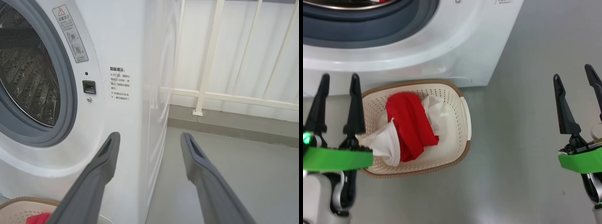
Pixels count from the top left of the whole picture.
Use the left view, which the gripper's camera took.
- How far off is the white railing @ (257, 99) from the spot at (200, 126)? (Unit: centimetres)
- Around 40.9 cm, point to point.
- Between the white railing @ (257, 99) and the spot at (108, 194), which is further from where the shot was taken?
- The white railing @ (257, 99) sits farther back.
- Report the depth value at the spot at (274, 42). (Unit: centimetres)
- It's roughly 94.9 cm from the lens.
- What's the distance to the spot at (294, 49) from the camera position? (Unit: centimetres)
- I'd estimate 93.1 cm.
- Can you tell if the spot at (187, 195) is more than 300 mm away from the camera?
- Yes.
